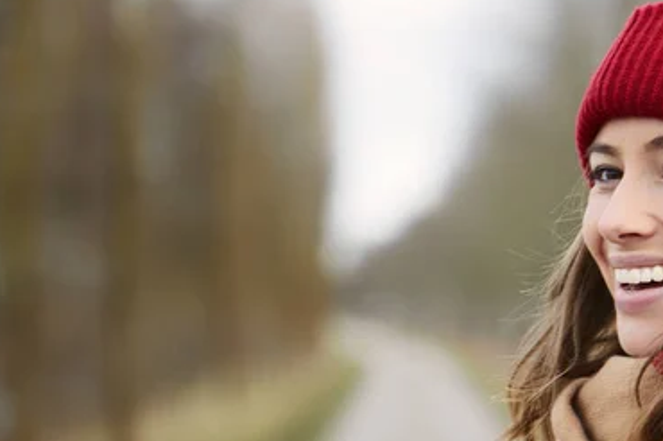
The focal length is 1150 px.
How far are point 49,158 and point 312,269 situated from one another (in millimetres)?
27666

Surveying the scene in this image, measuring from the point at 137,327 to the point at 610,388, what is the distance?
549 inches

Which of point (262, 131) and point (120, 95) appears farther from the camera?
point (262, 131)

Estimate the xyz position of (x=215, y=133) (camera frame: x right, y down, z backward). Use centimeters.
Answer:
(-197, -148, -1985)

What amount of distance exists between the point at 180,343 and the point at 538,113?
8619 millimetres

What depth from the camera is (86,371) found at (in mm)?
16982

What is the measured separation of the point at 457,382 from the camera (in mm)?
29131

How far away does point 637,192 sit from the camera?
1.55 m

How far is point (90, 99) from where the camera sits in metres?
14.1

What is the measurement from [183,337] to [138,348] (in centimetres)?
496

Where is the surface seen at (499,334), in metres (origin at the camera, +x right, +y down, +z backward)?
(5.01, 3.40, -34.22)

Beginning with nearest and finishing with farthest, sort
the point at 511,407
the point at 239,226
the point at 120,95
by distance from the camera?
the point at 511,407 < the point at 120,95 < the point at 239,226

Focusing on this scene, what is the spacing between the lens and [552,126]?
1665 cm

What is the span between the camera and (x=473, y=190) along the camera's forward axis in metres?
29.8

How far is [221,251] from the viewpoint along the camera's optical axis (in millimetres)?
20662

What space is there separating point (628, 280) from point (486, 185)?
1030 inches

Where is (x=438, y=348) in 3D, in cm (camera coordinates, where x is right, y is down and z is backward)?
(477, 574, -5137)

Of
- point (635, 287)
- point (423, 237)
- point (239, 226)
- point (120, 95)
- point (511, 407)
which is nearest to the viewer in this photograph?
point (635, 287)

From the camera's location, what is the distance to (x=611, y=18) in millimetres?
8906

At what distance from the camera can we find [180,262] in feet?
66.9

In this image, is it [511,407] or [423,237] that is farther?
[423,237]

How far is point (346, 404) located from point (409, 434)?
22.9ft

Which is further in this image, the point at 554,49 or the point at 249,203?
the point at 249,203
